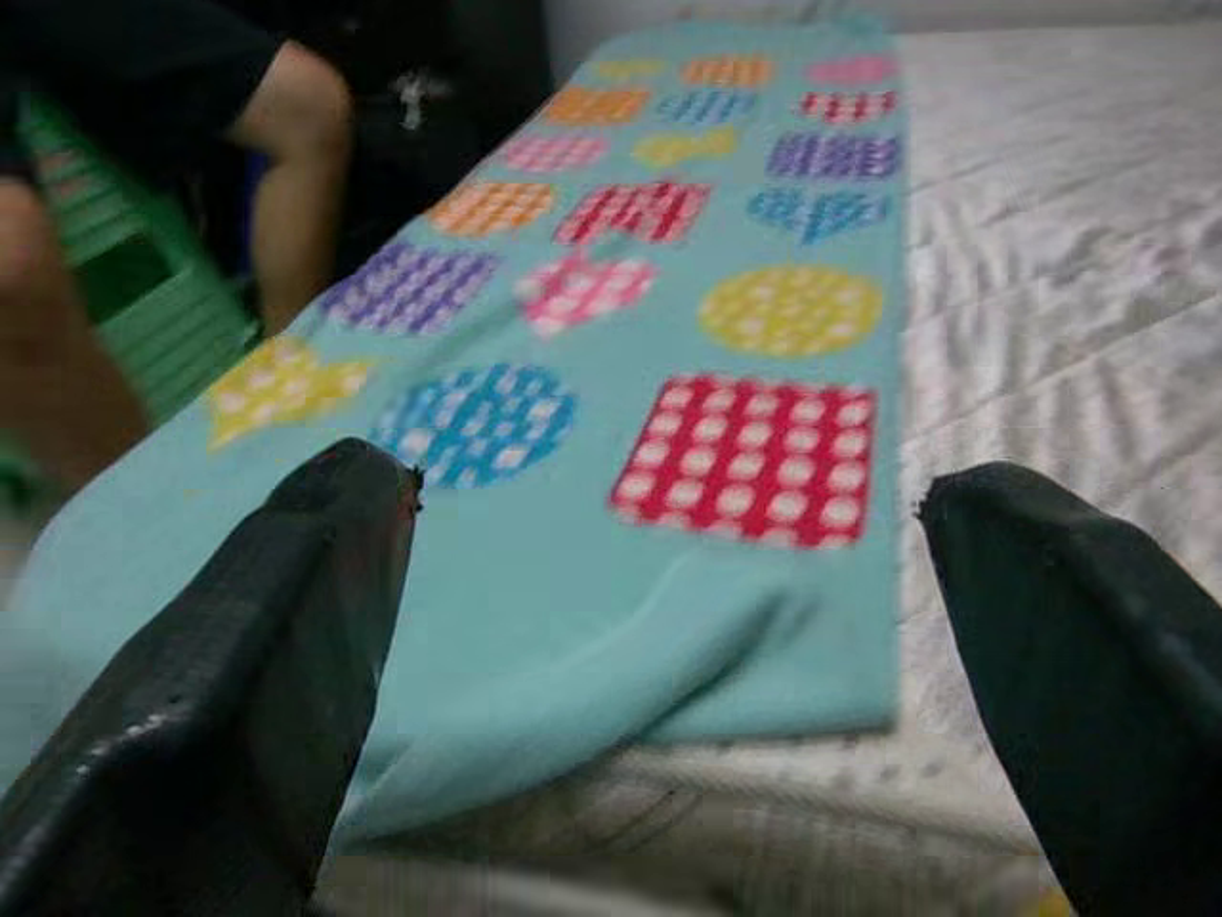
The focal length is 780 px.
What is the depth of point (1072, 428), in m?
0.441
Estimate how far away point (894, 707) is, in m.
0.306
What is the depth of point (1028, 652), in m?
0.079
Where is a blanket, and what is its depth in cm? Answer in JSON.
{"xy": [631, 575], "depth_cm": 37.1}
